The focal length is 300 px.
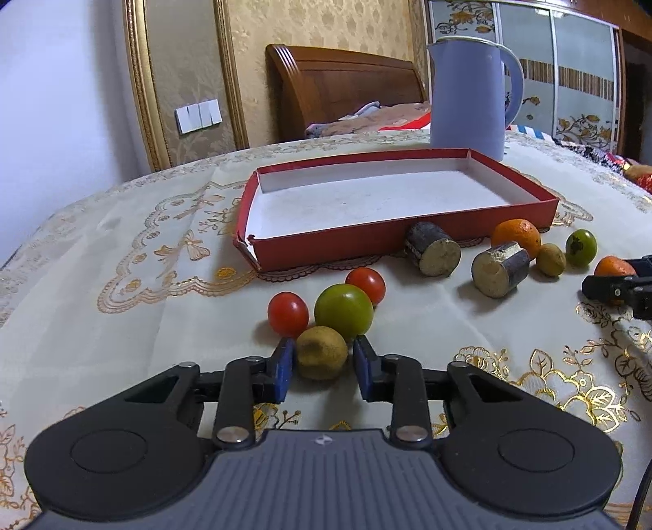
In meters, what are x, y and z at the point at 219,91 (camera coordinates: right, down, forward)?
(-0.364, -0.631, 0.896)

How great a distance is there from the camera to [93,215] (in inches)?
17.32

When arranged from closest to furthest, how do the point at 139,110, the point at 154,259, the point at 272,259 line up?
the point at 272,259
the point at 154,259
the point at 139,110

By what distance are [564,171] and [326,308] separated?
1.900 feet

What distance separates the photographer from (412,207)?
1.022 feet

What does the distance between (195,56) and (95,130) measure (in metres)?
0.404

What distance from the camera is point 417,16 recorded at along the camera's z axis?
2057 millimetres

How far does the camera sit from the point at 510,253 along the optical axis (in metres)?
0.182

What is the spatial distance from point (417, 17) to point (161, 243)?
3.155m

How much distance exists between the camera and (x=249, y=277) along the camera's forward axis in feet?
0.782

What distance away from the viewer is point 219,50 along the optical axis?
82.8cm

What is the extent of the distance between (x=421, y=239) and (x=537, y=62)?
3692 mm

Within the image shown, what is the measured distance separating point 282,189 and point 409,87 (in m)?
2.266

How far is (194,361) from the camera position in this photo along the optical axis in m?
0.169

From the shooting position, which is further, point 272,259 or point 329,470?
point 272,259

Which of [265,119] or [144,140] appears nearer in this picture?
[144,140]

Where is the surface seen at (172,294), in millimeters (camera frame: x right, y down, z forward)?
(-121, 19, 225)

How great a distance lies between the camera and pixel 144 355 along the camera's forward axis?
0.176m

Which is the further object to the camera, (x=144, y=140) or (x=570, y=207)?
(x=144, y=140)

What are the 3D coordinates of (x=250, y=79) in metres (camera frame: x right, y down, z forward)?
(-0.290, -0.769, 1.027)

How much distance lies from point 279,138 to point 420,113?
0.867m

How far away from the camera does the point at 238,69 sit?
968 millimetres

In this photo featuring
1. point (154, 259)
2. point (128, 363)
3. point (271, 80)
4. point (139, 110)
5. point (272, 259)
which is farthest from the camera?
point (271, 80)
